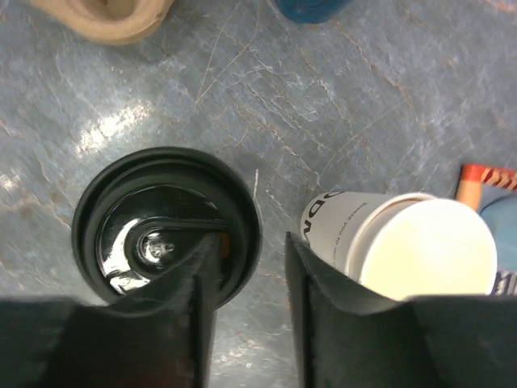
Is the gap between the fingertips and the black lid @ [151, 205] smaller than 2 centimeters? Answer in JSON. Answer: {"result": false}
